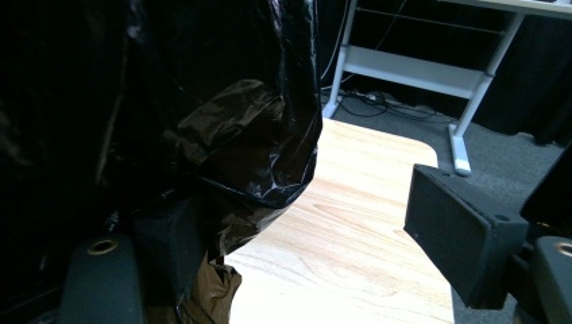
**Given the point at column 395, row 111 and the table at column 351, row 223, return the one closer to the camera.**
the table at column 351, row 223

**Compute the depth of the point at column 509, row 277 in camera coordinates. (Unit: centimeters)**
6.6 cm

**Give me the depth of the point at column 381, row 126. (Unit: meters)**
1.692 m

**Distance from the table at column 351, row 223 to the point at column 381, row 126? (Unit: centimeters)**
152.8 cm

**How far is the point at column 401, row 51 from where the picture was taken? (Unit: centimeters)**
170.8 cm

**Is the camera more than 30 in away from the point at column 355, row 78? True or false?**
true

